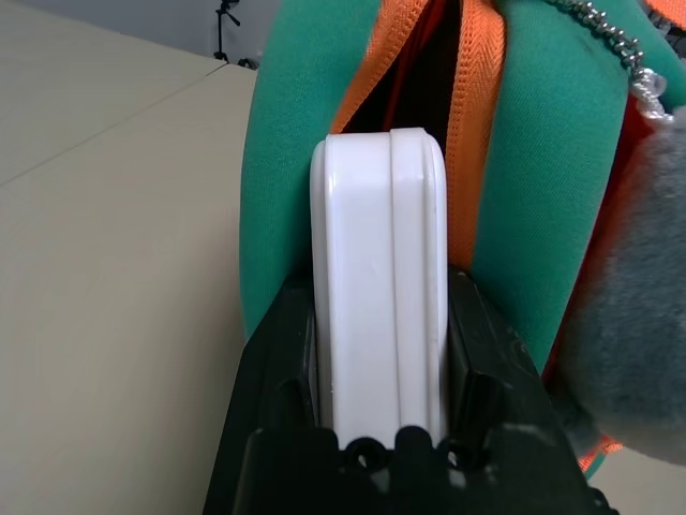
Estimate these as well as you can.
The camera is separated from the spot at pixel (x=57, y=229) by 12.7 inches.
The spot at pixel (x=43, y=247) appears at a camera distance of 12.0 inches.
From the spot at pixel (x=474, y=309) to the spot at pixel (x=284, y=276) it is 2.1 inches.
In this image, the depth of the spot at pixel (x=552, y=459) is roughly 2.4 inches.
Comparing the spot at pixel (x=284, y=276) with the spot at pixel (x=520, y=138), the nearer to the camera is the spot at pixel (x=520, y=138).
